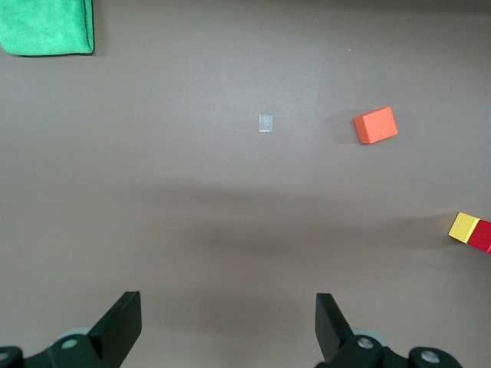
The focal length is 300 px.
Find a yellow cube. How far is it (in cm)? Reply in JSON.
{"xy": [464, 225], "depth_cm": 53.7}
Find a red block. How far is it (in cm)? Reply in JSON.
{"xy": [479, 239], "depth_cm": 50.0}
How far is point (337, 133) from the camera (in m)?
0.54
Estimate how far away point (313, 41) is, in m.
0.51
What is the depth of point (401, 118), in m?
0.53
